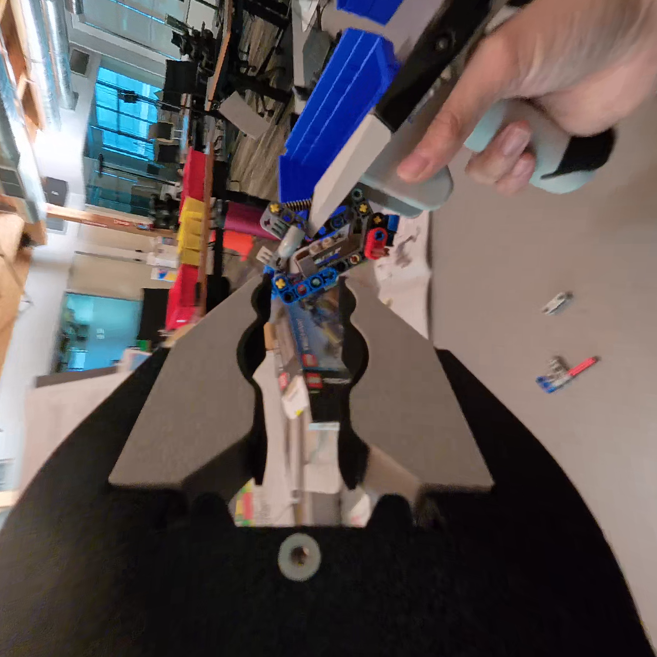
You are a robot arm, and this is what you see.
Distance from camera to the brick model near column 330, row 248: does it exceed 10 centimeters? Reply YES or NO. YES.
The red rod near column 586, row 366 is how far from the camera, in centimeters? ~31 centimeters.
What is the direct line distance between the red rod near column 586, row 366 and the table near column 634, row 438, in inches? ~2 inches.
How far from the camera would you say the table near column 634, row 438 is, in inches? ~11 inches.
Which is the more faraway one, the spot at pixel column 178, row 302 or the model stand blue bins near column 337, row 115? The spot at pixel column 178, row 302.
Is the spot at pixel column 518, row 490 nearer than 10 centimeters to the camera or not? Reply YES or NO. YES.
